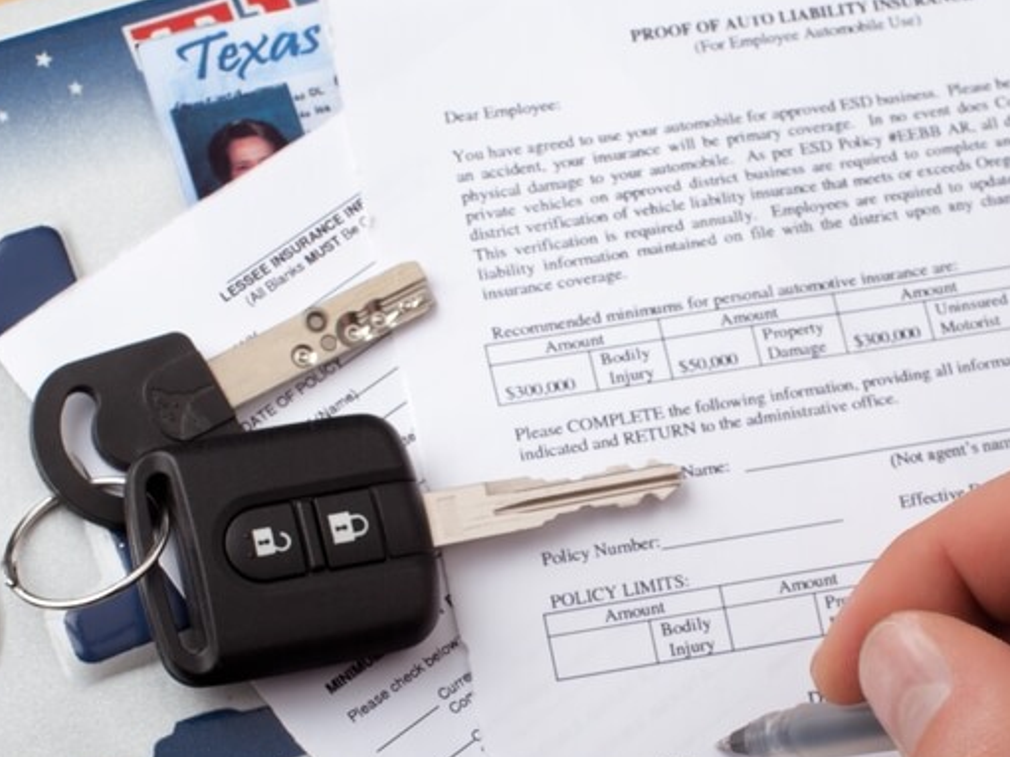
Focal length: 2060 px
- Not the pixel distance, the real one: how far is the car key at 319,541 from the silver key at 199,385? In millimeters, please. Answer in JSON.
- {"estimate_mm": 38}
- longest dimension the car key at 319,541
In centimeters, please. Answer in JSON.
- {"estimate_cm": 9.2}
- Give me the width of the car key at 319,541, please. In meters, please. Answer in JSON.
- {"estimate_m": 0.041}
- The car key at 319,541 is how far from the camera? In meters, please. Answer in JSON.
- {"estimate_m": 0.348}
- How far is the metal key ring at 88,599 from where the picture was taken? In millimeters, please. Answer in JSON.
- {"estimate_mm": 349}
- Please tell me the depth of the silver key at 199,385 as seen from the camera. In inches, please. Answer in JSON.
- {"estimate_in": 14.2}
